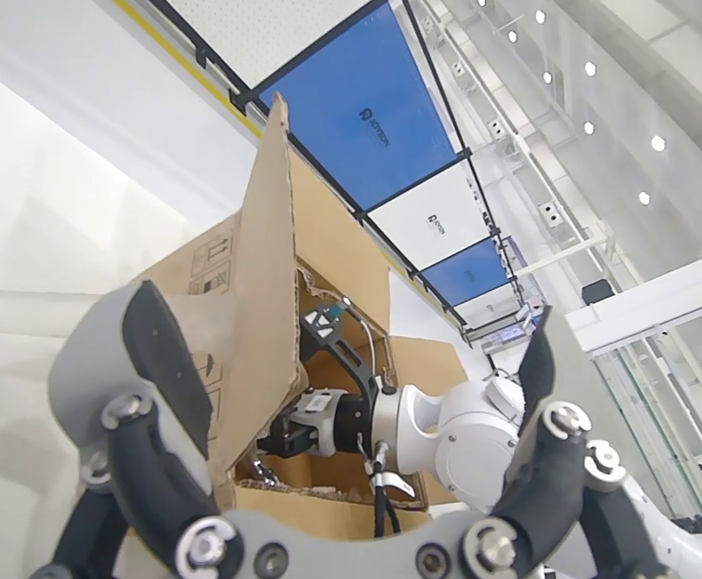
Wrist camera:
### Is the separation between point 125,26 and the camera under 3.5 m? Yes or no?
Yes

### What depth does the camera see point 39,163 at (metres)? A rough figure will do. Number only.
0.4

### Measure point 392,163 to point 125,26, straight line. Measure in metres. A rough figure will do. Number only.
1.9

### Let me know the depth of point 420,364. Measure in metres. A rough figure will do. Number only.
0.6

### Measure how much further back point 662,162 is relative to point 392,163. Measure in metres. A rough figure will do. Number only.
3.8

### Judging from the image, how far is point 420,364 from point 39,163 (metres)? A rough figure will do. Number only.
0.5

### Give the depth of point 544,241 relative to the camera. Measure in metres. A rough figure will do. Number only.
7.6

